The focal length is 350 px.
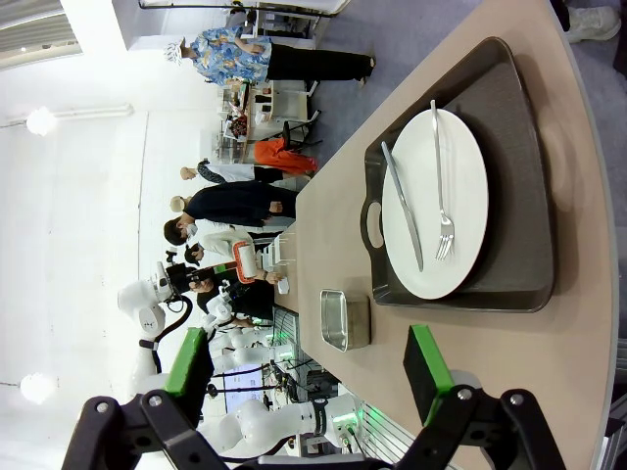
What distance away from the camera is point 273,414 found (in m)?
1.056

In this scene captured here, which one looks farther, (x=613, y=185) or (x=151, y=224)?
(x=151, y=224)

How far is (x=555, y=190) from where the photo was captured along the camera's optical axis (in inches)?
11.10

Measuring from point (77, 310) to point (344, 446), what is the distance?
13.366ft

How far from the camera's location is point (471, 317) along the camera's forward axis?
41.1 cm

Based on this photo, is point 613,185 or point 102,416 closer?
point 102,416

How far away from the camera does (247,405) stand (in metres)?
1.088

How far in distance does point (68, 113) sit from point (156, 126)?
1.228 m

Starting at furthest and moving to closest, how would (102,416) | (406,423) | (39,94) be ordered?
1. (39,94)
2. (406,423)
3. (102,416)

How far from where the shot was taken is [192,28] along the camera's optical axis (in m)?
3.453

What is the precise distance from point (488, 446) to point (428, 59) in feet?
1.739

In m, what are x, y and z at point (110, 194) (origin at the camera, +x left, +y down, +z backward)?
(2.517, -0.573, -3.851)

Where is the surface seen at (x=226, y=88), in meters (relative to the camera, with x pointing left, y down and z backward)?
(1.062, -1.839, -3.933)

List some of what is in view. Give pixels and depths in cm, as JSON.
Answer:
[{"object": "tray", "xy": [509, 195], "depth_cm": 34.2}]

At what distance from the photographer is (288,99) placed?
3.835 meters

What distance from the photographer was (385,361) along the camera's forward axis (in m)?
0.636

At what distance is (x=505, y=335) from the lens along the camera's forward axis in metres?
0.350

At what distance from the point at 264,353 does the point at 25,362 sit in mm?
3776
